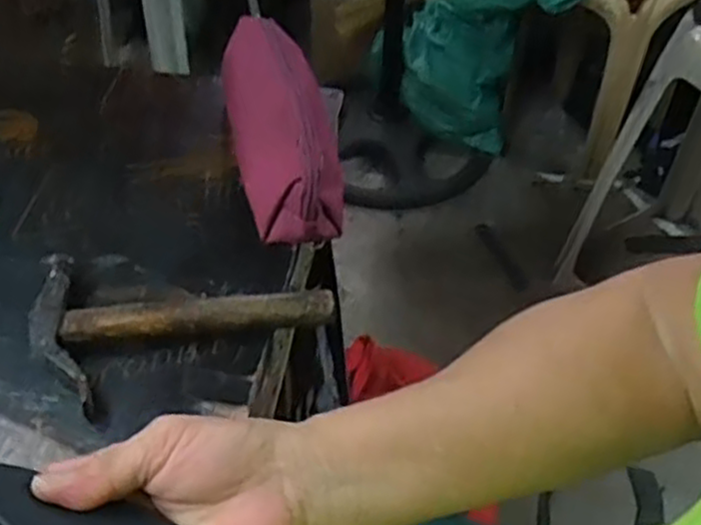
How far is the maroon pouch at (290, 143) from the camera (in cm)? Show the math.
Opposite edges: (261, 17), (303, 242)
True size ≈ 17.5 cm
Size in pixels = √((303 - 261)² + (242 - 17)²) = 229 px
Focal length ≈ 760 px
Depth = focal length × true size / size in pixels = 760 × 17.5 / 229 = 58.1 cm
